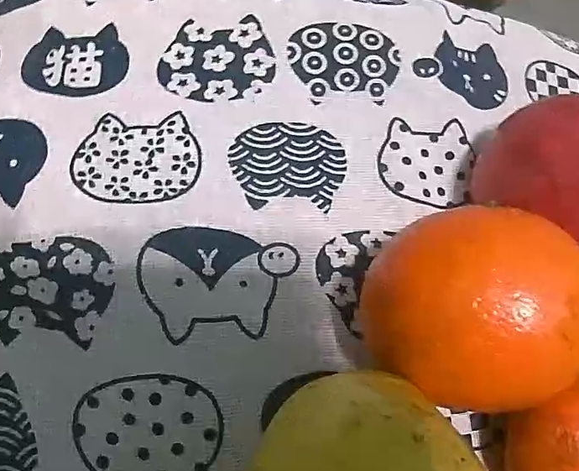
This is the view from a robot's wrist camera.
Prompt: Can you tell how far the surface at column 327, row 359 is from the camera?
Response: I'd estimate 14.9cm.

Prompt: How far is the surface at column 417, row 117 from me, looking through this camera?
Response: Close to 18.9cm.

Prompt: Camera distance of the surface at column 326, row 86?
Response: I'd estimate 18.4cm.

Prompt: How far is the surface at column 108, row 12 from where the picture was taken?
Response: Maybe 17.7cm.

